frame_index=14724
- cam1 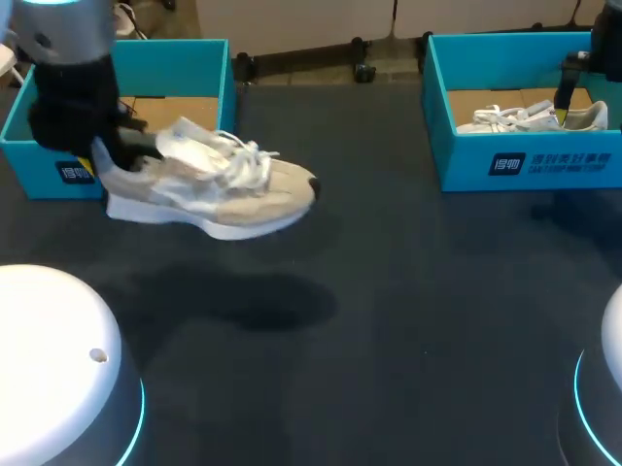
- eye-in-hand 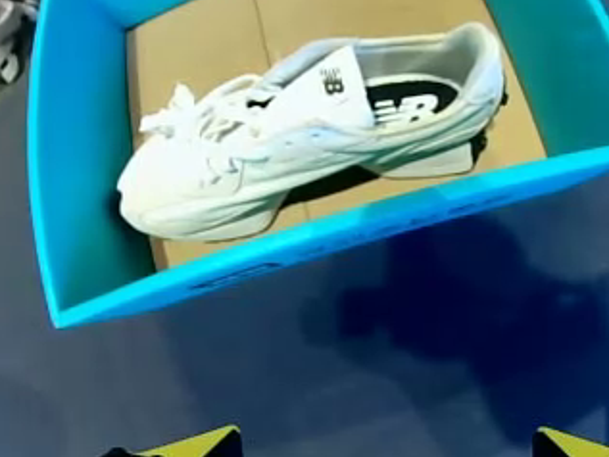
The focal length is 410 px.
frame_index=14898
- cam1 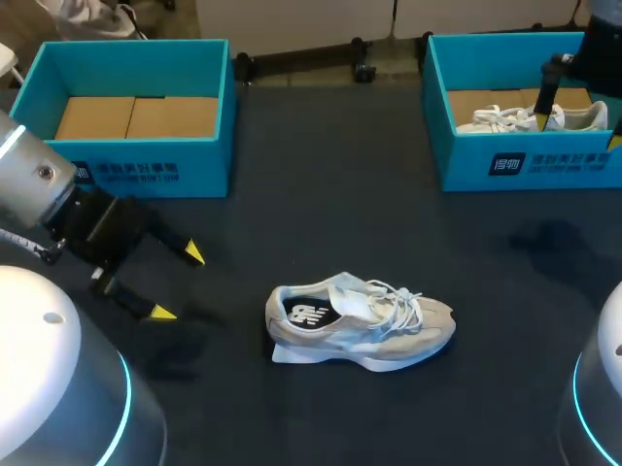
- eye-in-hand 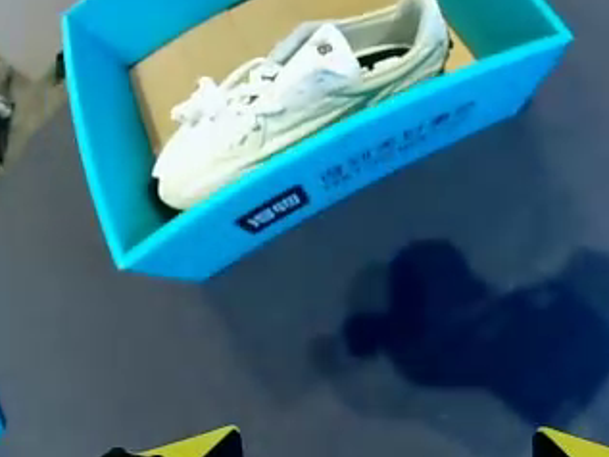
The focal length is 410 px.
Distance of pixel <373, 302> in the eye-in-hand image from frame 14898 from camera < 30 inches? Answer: Yes
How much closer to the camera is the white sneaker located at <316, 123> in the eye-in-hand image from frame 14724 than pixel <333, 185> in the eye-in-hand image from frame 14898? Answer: 4.9 inches
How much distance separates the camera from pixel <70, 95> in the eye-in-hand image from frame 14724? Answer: 10.7 inches
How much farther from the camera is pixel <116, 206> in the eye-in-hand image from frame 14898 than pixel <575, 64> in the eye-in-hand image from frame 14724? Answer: 2.6 inches
